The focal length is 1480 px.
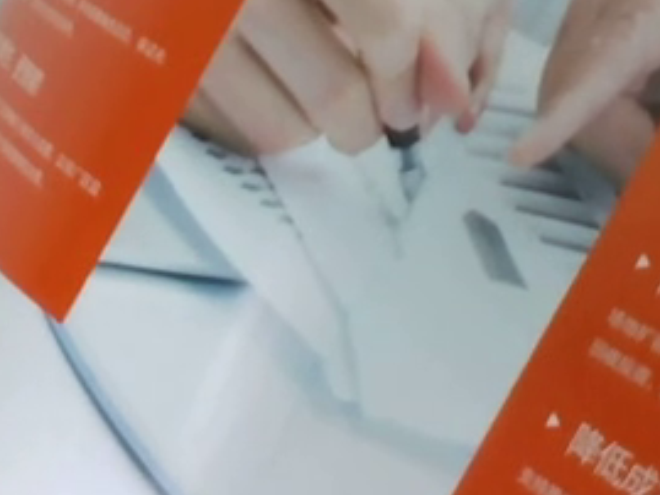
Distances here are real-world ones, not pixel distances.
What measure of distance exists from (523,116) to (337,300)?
0.182 ft

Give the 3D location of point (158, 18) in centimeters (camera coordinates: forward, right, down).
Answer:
(31.2, -3.6, -4.8)

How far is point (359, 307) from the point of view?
301mm

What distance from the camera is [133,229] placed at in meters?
0.304

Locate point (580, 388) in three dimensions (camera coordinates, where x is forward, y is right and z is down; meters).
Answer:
(0.252, 0.042, 0.024)

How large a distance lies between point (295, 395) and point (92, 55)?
86 mm

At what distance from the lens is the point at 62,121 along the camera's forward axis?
0.319 meters

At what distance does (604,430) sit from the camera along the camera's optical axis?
247 mm

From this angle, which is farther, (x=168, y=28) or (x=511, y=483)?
(x=168, y=28)

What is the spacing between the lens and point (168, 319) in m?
0.307

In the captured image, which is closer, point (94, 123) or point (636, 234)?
point (636, 234)

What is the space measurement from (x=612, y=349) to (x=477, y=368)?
1.13 inches

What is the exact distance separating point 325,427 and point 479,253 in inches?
1.87

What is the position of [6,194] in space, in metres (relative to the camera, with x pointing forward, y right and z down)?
(0.321, -0.069, -0.011)

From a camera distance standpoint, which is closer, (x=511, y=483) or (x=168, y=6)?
(x=511, y=483)

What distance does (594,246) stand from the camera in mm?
260

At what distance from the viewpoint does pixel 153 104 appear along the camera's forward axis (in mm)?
306

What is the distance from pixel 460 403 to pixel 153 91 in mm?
93

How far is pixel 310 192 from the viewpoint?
30.1cm

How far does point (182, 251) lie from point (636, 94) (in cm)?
9.8

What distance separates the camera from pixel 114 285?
305mm
